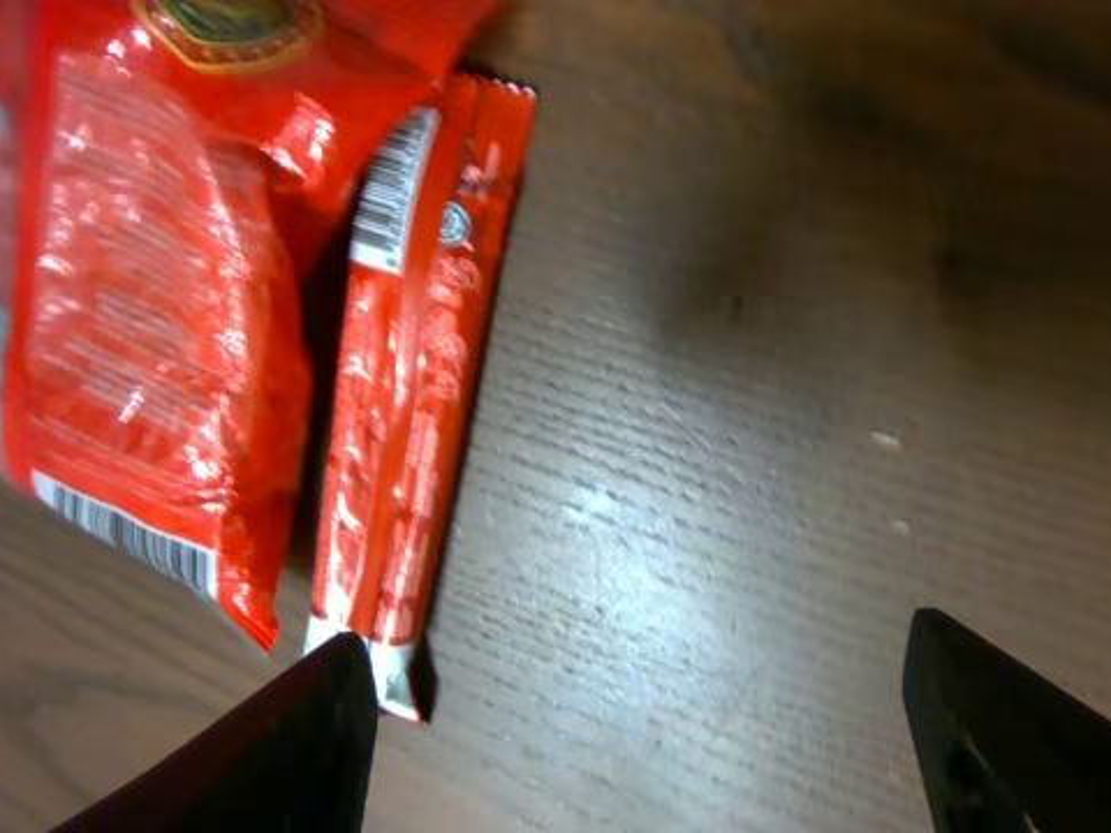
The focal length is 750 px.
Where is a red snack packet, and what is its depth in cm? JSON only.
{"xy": [445, 172], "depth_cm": 14.5}
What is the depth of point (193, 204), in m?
0.129
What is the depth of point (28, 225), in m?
0.138
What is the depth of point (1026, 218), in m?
0.129
